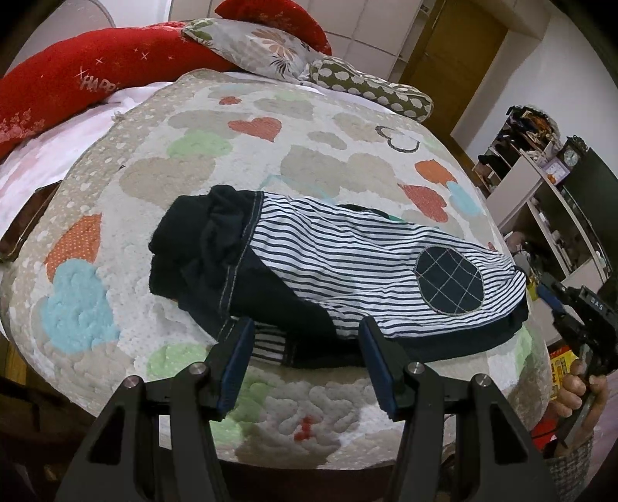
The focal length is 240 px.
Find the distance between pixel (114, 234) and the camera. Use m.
I'd estimate 0.178 m.
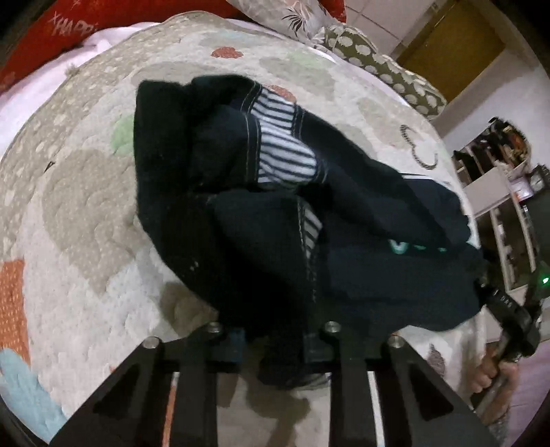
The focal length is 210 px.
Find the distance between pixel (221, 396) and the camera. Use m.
I'd estimate 0.093 m.
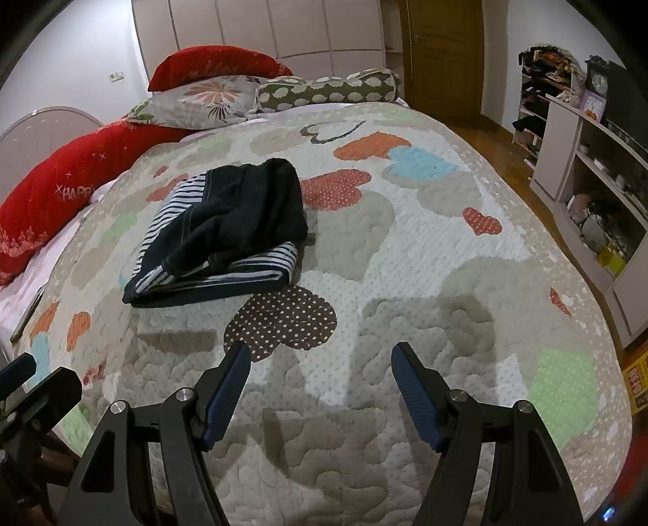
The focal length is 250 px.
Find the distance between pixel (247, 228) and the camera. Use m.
I'd estimate 0.167 m.
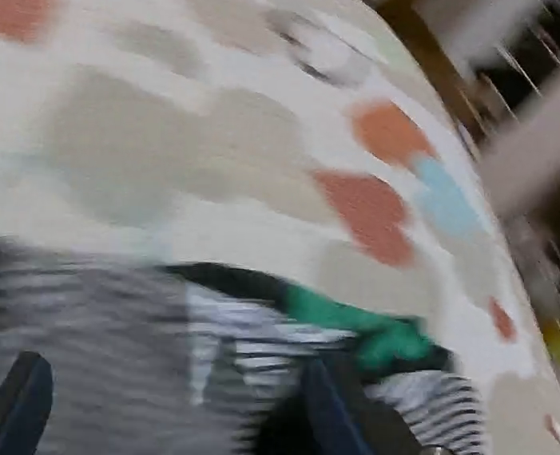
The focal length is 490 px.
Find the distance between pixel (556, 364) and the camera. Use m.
I'd estimate 1.371 m.
